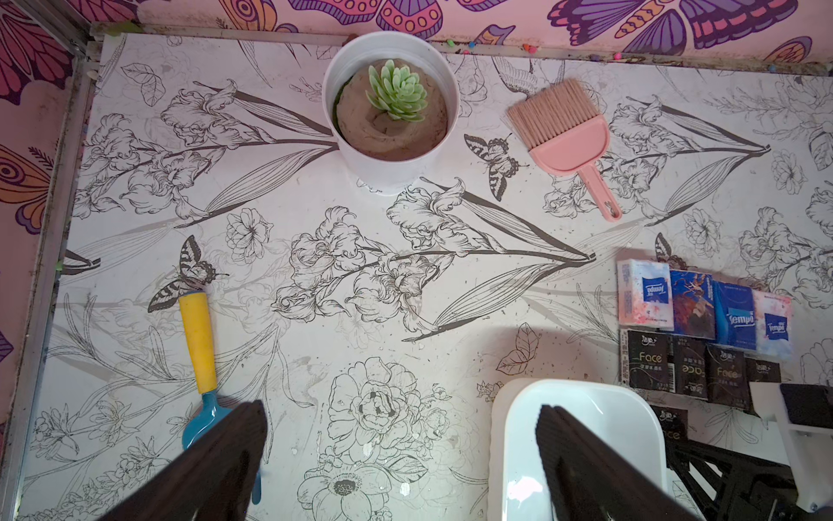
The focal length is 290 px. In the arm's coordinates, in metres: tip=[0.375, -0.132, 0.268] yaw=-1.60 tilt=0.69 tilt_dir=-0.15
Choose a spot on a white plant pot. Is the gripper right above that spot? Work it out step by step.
White plant pot: pixel (386, 176)
Spot straight below the gripper: (384, 350)
Error right in the image ≈ -0.003 m
Error up in the image ≈ 0.166 m
Image right, in the arm's axes = (cos(yaw), sin(yaw)) = (cos(-1.60), sin(-1.60)) = (-0.029, -1.000)
Image up, in the arm's axes = (-sin(yaw), cos(yaw)) = (1.000, -0.029)
Move = error right × image right + error up × image up = -0.003 × (-0.029, -1.000) + 0.166 × (1.000, -0.029) = (0.166, -0.002) m
Target = tip + move = (0.375, -0.132) + (0.166, -0.002) = (0.541, -0.134) m
Length of the move = √(0.166² + (-0.002)²) = 0.166 m
Lined up (within 0.02 m)? 0.166 ≥ 0.02, so no
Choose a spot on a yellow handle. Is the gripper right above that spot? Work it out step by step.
Yellow handle: pixel (195, 301)
Spot straight below the gripper: (384, 350)
Error right in the image ≈ -0.207 m
Error up in the image ≈ 0.051 m
Image right, in the arm's axes = (cos(yaw), sin(yaw)) = (cos(-1.60), sin(-1.60)) = (-0.029, -1.000)
Image up, in the arm's axes = (-sin(yaw), cos(yaw)) = (1.000, -0.029)
Move = error right × image right + error up × image up = -0.207 × (-0.029, -1.000) + 0.051 × (1.000, -0.029) = (0.057, 0.206) m
Target = tip + move = (0.375, -0.132) + (0.057, 0.206) = (0.432, 0.074) m
Length of the move = √(0.057² + 0.206²) = 0.214 m
Lined up (within 0.02 m)? 0.214 ≥ 0.02, so no
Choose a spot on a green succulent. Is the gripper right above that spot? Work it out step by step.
Green succulent: pixel (397, 96)
Spot straight below the gripper: (384, 350)
Error right in the image ≈ 0.005 m
Error up in the image ≈ 0.217 m
Image right, in the arm's axes = (cos(yaw), sin(yaw)) = (cos(-1.60), sin(-1.60)) = (-0.029, -1.000)
Image up, in the arm's axes = (-sin(yaw), cos(yaw)) = (1.000, -0.029)
Move = error right × image right + error up × image up = 0.005 × (-0.029, -1.000) + 0.217 × (1.000, -0.029) = (0.217, -0.011) m
Target = tip + move = (0.375, -0.132) + (0.217, -0.011) = (0.592, -0.143) m
Length of the move = √(0.217² + (-0.011)²) = 0.217 m
Lined up (within 0.02 m)? 0.217 ≥ 0.02, so no
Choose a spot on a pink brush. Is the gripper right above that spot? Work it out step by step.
Pink brush: pixel (559, 123)
Spot straight below the gripper: (384, 350)
Error right in the image ≈ 0.238 m
Error up in the image ≈ 0.282 m
Image right, in the arm's axes = (cos(yaw), sin(yaw)) = (cos(-1.60), sin(-1.60)) = (-0.029, -1.000)
Image up, in the arm's axes = (-sin(yaw), cos(yaw)) = (1.000, -0.029)
Move = error right × image right + error up × image up = 0.238 × (-0.029, -1.000) + 0.282 × (1.000, -0.029) = (0.275, -0.246) m
Target = tip + move = (0.375, -0.132) + (0.275, -0.246) = (0.650, -0.378) m
Length of the move = √(0.275² + (-0.246)²) = 0.369 m
Lined up (within 0.02 m)? 0.369 ≥ 0.02, so no
